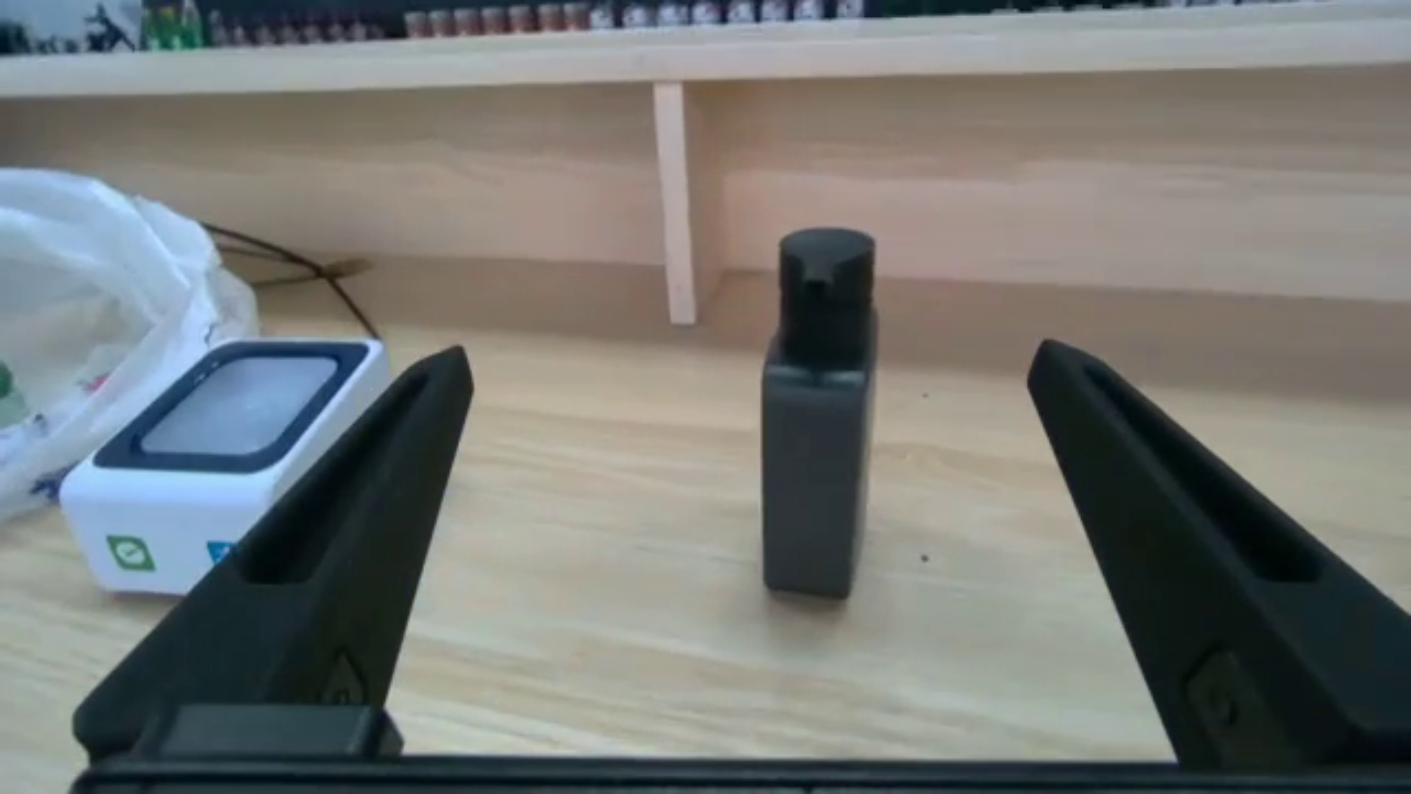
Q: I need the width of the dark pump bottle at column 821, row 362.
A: 33 millimetres
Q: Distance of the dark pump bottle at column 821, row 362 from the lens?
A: 234 millimetres
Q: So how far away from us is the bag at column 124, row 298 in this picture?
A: 507 millimetres
